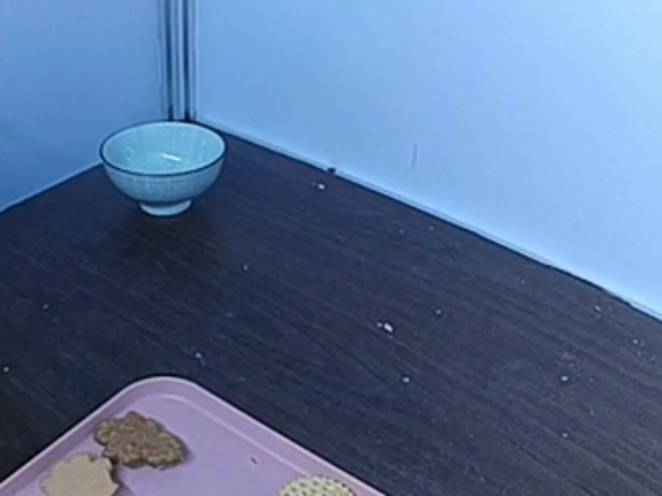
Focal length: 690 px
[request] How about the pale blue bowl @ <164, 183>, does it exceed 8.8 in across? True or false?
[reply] False
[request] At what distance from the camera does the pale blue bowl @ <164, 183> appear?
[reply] ~57.0 cm
